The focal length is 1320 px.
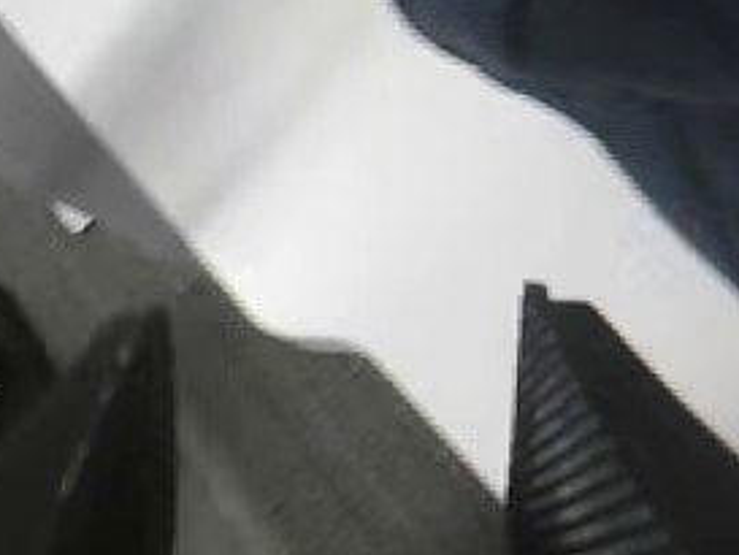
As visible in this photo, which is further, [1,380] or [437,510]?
[437,510]

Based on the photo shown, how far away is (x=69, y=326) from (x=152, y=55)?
1190 mm

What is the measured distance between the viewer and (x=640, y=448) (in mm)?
93

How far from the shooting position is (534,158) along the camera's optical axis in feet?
1.54

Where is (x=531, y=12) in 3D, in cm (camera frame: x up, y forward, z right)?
(5.0, 24.7, 3.1)

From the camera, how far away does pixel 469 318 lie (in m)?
0.46

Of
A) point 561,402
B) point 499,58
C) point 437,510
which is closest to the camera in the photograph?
point 561,402

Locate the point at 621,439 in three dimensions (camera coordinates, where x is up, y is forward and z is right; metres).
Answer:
(-0.011, 0.094, 0.017)

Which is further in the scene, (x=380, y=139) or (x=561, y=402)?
(x=380, y=139)

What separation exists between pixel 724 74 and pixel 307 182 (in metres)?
0.30

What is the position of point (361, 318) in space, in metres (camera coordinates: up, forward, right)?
(-0.015, 0.490, -0.003)

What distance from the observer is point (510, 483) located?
122 millimetres

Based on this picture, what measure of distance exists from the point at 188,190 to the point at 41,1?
0.22 meters

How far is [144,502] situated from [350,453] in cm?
138.2

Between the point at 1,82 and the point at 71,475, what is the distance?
2.652 ft

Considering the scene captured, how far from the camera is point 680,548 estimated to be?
0.267ft

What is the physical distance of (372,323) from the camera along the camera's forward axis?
1.595ft

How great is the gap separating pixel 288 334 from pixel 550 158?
4.85 inches

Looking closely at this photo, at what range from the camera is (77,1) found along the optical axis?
0.72 m

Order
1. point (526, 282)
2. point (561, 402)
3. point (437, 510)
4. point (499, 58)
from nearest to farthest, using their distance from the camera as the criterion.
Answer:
point (561, 402), point (499, 58), point (526, 282), point (437, 510)

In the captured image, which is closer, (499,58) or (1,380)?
(499,58)

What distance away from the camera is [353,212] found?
0.52m

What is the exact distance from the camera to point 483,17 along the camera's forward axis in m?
0.26
